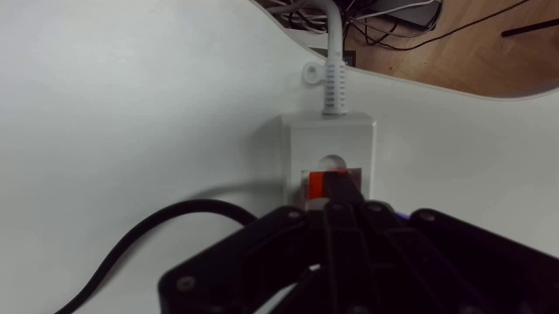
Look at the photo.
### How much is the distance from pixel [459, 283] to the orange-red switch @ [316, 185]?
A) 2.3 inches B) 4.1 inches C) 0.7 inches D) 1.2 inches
B) 4.1 inches

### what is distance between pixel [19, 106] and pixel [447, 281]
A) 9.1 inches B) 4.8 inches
A) 9.1 inches

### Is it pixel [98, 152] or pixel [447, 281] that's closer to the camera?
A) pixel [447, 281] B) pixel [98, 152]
A) pixel [447, 281]

